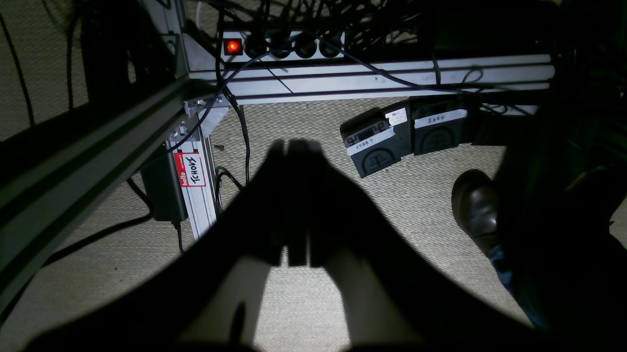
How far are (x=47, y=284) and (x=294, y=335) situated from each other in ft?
2.504

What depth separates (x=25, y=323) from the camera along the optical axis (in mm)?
892

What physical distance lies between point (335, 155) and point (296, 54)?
22.9cm

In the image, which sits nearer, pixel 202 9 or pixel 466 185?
pixel 202 9

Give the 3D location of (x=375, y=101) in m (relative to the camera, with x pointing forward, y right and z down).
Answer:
(0.581, 0.121, -0.145)

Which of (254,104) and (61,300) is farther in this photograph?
(61,300)

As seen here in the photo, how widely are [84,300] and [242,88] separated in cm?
85.9

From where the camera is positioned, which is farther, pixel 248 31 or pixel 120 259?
pixel 120 259

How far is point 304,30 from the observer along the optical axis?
18.70 inches

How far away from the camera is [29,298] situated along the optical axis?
84.7cm

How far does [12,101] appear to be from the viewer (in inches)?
24.41

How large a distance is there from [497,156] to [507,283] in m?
0.277

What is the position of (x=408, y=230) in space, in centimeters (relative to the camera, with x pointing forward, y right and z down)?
(75.4, 24.1, 13.8)

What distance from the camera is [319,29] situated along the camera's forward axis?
1.568 ft

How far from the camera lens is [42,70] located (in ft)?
1.935

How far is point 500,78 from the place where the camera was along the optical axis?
1.684ft

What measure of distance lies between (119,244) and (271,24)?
698 mm

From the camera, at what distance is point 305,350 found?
1016 mm

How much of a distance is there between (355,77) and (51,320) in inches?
45.85

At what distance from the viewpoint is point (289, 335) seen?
3.184ft

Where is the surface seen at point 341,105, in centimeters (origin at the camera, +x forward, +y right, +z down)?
(58.2, 5.6, -13.9)
